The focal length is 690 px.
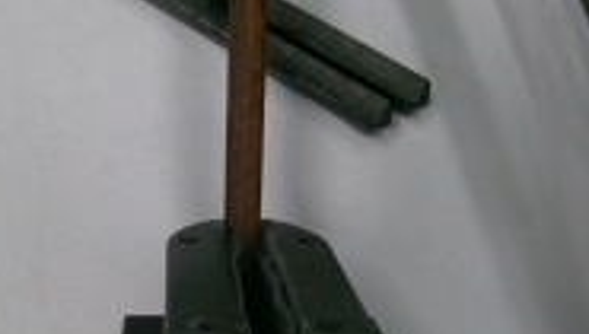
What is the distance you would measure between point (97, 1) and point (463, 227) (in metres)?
0.079

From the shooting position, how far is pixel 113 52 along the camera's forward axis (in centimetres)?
12.8

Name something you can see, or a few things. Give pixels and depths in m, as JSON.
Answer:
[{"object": "brown chopstick", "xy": [246, 36], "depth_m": 0.091}]

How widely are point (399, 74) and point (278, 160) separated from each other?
0.084ft

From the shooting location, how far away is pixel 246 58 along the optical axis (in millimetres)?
91

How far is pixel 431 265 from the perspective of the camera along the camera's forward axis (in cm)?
12.6

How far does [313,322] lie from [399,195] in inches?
2.35

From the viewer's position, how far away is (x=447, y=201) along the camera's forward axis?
0.129 m

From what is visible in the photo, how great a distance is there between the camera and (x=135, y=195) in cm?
12.3

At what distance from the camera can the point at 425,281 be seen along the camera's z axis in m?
0.125

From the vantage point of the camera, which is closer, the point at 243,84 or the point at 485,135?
the point at 243,84

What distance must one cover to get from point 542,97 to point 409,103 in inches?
1.01

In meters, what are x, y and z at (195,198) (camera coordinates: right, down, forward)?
(-0.018, 0.006, 0.124)

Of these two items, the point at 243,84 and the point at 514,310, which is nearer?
the point at 243,84

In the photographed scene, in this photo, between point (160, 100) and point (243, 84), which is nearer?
point (243, 84)

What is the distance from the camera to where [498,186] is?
130 millimetres

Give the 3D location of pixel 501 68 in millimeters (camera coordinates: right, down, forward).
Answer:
(36, -17, 135)

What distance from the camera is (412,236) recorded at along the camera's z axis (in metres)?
0.127
